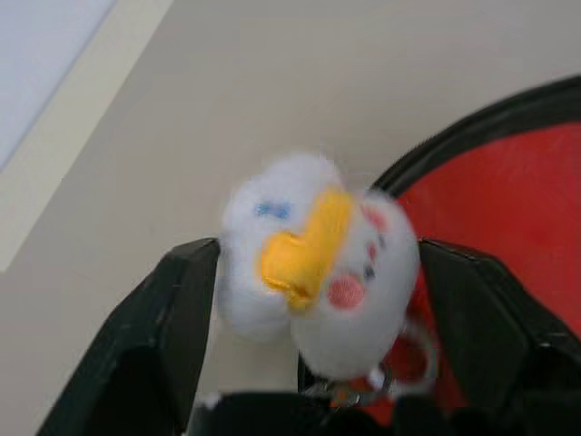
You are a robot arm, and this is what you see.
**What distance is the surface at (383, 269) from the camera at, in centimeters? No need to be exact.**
10 cm

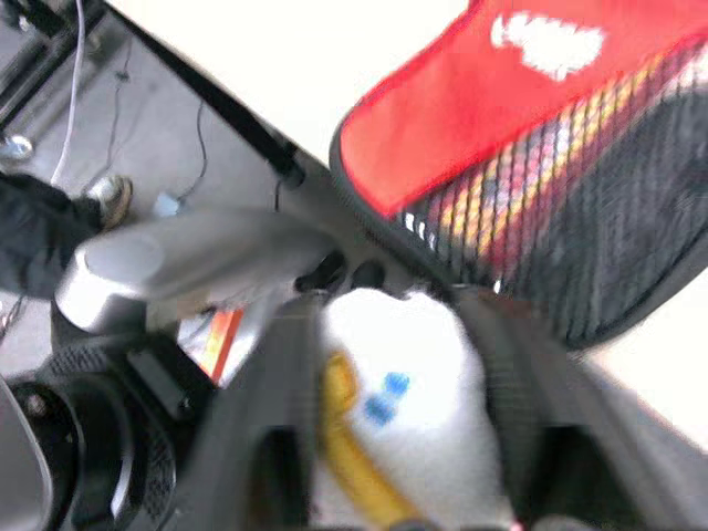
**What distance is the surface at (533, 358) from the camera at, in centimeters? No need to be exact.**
7 cm

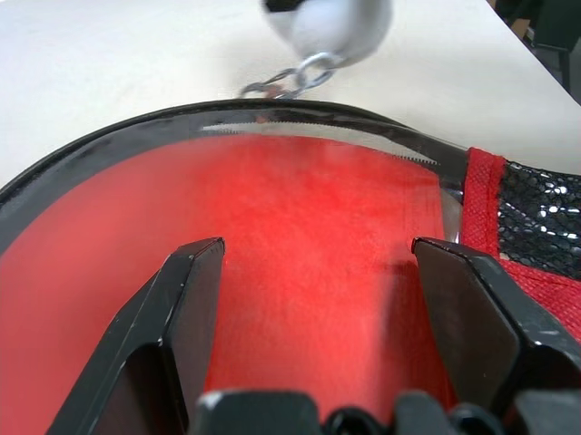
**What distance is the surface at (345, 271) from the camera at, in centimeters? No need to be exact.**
11 cm

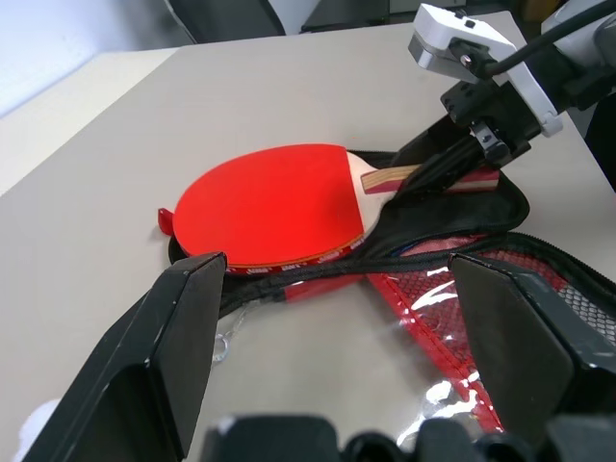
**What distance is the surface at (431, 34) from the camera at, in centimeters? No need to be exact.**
21 cm

